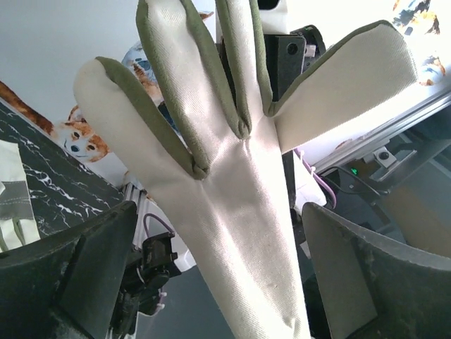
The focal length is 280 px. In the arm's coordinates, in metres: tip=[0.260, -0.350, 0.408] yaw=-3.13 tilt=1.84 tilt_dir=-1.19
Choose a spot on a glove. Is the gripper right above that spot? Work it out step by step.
Glove: at (218, 186)
Spot straight below the gripper: (218, 206)
Offset right in the image ≈ -0.008 m
Offset up in the image ≈ 0.001 m
Image right, in the arm's axes = (cos(yaw), sin(yaw)) = (cos(-3.13), sin(-3.13)) = (-1.000, -0.012)
Image up, in the arm's axes = (-sin(yaw), cos(yaw)) = (0.012, -1.000)
Move = offset right × image right + offset up × image up = -0.008 × (-1.000, -0.012) + 0.001 × (0.012, -1.000) = (0.008, -0.001) m
Goal = tip + move = (0.260, -0.350) + (0.008, -0.001) = (0.268, -0.351) m
Length of the move = √(0.008² + (-0.001)²) = 0.008 m
Lined up (within 0.02 m)? 0.008 < 0.02, so yes
